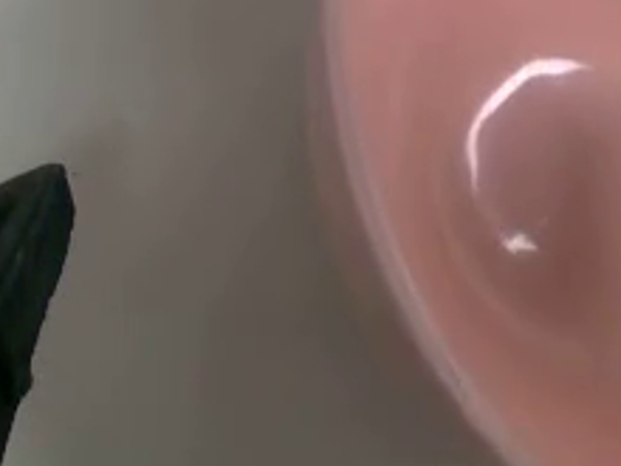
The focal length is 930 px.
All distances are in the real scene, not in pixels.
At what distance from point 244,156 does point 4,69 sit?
0.048 m

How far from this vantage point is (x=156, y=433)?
0.172 metres

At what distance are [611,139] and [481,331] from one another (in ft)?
0.185

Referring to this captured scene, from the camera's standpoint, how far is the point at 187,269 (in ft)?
0.590

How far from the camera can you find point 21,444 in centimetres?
16.7

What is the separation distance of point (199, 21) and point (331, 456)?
0.299ft

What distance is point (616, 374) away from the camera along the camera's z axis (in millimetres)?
182

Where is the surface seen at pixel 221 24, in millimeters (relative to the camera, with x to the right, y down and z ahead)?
(-18, -43, 191)

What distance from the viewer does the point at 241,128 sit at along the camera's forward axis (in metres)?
0.188

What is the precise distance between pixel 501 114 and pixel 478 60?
0.046 feet

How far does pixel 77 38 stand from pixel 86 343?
60 mm

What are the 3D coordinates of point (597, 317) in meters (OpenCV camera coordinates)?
(0.060, 0.018, 0.191)

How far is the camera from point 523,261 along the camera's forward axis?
192 millimetres

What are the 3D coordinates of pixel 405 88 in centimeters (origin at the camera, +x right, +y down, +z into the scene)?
(1.8, -2.7, 17.4)

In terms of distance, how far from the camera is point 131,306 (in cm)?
17.6

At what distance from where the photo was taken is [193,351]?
17.7 centimetres

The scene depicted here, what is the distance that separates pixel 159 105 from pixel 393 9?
0.167 ft

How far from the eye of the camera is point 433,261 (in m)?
0.176
